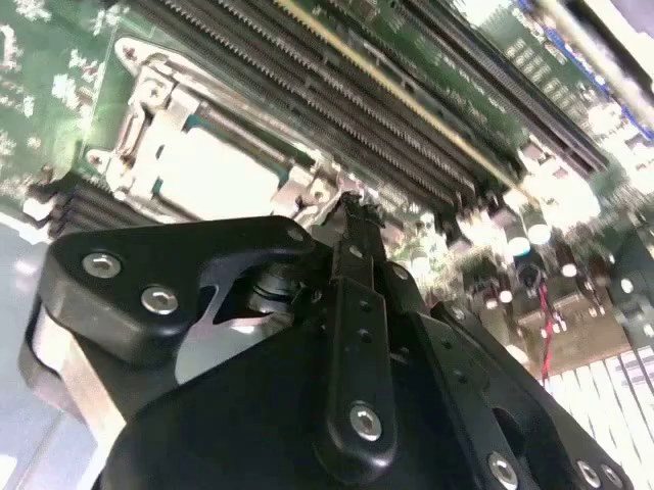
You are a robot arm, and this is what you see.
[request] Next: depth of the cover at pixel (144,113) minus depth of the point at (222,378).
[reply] roughly 80 mm
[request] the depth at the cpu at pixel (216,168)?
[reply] roughly 157 mm
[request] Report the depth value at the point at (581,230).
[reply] roughly 164 mm
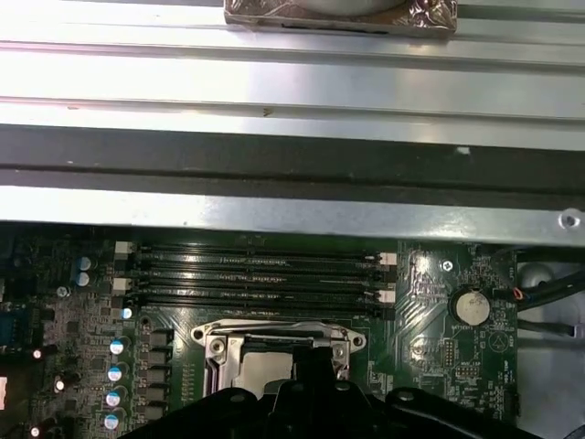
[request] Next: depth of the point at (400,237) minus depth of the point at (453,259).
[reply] roughly -148 mm
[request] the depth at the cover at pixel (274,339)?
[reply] roughly 208 mm
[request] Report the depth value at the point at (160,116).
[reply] roughly 247 mm
